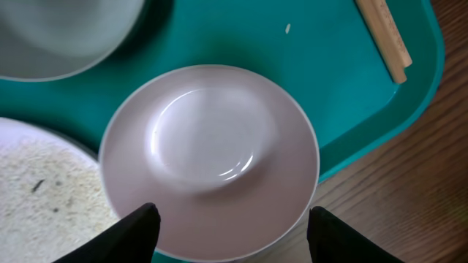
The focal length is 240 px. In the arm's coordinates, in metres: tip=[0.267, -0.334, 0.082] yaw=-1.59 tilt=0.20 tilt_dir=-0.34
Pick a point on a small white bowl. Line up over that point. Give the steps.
Small white bowl: pixel (208, 152)
Going straight down, the gripper lands at: (226, 151)
Offset right in the picture ≈ -0.013 m
Offset up in the picture ≈ -0.001 m
Picture right, in the arm's axes = (cos(yaw), sin(yaw)) = (cos(-1.59), sin(-1.59)) = (-0.019, -1.000)
Picture up, in the arm's axes = (-sin(yaw), cos(yaw)) = (1.000, -0.019)
Move = offset right · picture right + offset up · picture up = -0.013 · (-0.019, -1.000) + (-0.001) · (1.000, -0.019) = (-0.001, 0.013) m
Goal = tip + move = (0.267, -0.334) + (-0.001, 0.013) = (0.266, -0.321) m
Length of the move = √((-0.001)² + 0.013²) = 0.013 m
Lined up already (within 0.02 m)? 0.013 < 0.02, so yes
